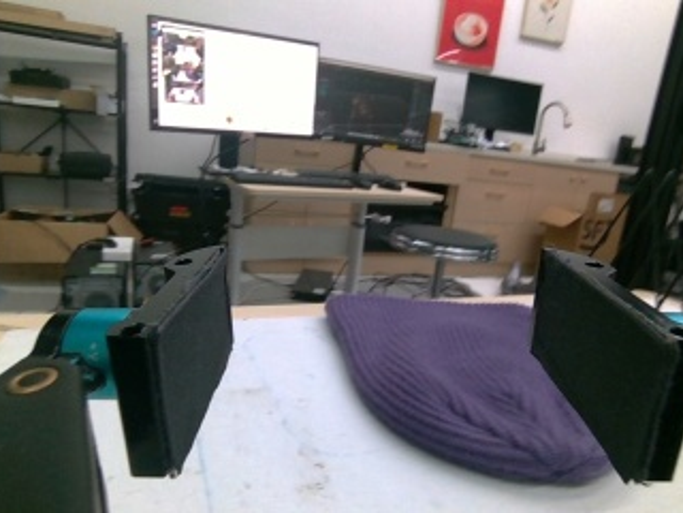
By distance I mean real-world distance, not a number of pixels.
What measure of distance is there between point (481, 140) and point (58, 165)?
2.670m

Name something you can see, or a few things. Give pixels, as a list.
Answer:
- hat (462, 385)

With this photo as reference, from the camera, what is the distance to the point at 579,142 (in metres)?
3.694

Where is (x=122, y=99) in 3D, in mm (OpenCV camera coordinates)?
(-1238, -887, 2594)

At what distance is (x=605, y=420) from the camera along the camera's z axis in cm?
8.0

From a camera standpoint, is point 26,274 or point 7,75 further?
point 7,75

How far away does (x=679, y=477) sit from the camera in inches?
11.01

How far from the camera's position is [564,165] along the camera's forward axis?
321.8 centimetres

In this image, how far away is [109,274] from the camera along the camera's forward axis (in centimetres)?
138.2

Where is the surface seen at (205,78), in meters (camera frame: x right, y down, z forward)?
(-0.472, -0.620, 1.602)

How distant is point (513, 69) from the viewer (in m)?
3.343

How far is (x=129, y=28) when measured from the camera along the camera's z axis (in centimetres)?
267.8

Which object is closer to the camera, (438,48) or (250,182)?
(250,182)

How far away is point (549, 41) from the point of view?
11.069 feet

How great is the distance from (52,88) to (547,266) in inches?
122.04

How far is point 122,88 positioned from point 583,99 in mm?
3294

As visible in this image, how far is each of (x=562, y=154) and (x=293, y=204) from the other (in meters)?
2.366

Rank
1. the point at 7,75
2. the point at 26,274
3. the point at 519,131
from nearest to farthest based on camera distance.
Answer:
1. the point at 26,274
2. the point at 7,75
3. the point at 519,131
